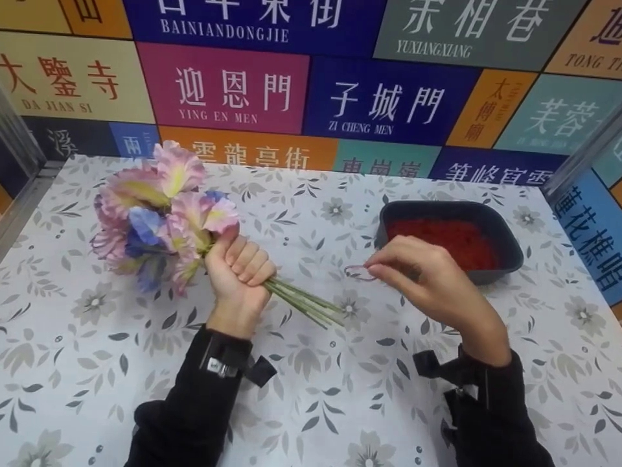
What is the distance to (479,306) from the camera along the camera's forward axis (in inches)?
14.50

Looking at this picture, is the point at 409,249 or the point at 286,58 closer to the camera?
the point at 409,249

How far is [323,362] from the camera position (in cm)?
51.9

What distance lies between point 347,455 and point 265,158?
572 millimetres

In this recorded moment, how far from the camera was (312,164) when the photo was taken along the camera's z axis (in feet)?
2.551

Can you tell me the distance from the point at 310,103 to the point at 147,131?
344 millimetres

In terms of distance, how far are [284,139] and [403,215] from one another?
292 mm

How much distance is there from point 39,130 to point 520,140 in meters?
1.004

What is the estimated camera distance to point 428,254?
382 mm

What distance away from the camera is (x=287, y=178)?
760 millimetres

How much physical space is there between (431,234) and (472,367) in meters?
0.327

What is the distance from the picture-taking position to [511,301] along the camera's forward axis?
0.636 metres

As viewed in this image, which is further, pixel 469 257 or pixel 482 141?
pixel 482 141

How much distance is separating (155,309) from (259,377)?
262 mm

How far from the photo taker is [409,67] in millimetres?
625

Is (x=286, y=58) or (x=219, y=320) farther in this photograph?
(x=286, y=58)

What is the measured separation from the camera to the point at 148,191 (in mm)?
427

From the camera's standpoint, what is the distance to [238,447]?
435 millimetres

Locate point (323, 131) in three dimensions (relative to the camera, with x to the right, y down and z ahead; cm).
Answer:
(2.6, -21.1, 71.6)

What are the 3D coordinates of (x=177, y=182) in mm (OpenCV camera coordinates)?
(-175, -67, 434)

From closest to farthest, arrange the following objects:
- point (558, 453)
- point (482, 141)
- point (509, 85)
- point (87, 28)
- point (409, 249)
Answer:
point (409, 249), point (558, 453), point (87, 28), point (509, 85), point (482, 141)

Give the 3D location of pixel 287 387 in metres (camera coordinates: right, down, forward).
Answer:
(-0.035, 0.223, 0.491)

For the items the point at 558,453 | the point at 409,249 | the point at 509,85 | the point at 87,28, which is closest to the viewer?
the point at 409,249
